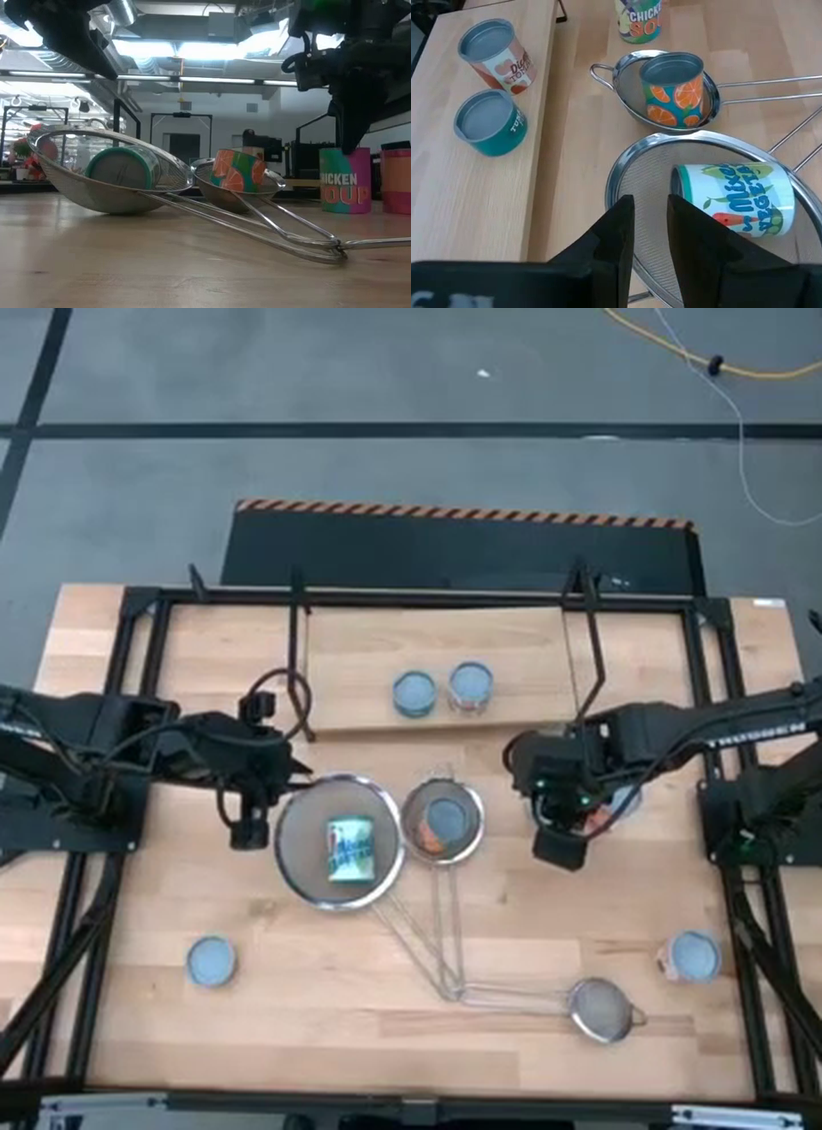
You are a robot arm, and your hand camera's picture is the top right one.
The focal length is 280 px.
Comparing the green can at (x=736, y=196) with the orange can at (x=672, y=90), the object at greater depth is the orange can.
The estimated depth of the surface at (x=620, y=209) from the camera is 0.089 m.
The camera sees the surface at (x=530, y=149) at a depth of 0.294 m.
